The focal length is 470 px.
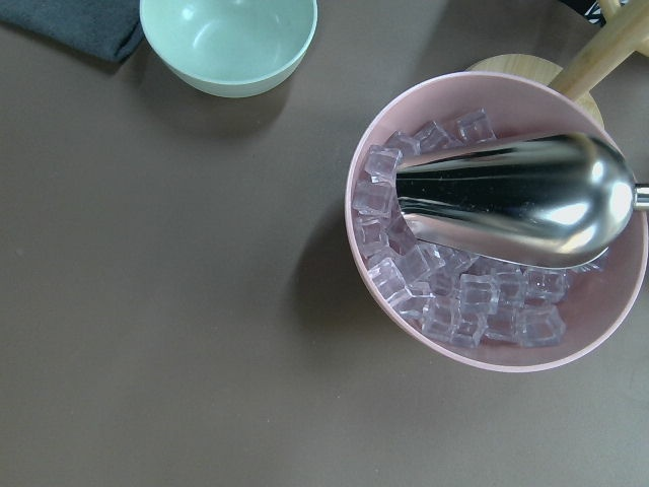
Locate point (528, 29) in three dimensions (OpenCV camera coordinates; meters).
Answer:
(0.196, -0.205, 0.452)

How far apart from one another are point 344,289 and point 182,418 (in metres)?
0.152

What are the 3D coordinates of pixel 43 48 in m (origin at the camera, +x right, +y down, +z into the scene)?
(-0.241, -0.165, 0.398)

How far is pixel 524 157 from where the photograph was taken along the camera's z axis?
0.985 ft

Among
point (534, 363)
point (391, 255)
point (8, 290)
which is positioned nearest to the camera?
point (534, 363)

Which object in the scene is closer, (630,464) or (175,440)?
(175,440)

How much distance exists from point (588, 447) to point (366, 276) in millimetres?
240

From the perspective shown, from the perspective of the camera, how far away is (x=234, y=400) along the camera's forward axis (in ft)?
1.130

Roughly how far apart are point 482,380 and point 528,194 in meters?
0.156

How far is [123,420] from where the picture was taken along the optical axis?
0.334m

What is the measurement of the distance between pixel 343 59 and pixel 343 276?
199mm

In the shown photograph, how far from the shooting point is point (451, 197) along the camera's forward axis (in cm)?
30.5

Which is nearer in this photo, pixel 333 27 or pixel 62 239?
pixel 62 239

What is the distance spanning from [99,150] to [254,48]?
155 millimetres

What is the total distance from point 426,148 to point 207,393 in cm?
24.0

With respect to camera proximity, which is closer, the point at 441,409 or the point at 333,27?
the point at 441,409

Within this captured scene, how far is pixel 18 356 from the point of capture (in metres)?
0.337

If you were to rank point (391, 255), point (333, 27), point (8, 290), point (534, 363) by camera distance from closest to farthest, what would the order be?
point (534, 363) < point (391, 255) < point (8, 290) < point (333, 27)

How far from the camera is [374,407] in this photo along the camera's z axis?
1.156 ft

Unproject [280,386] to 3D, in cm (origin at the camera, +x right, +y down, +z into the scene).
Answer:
(-3.4, 10.7, 35.0)

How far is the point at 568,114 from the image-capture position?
0.331 meters

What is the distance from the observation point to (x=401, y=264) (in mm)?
319

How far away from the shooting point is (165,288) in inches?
14.14
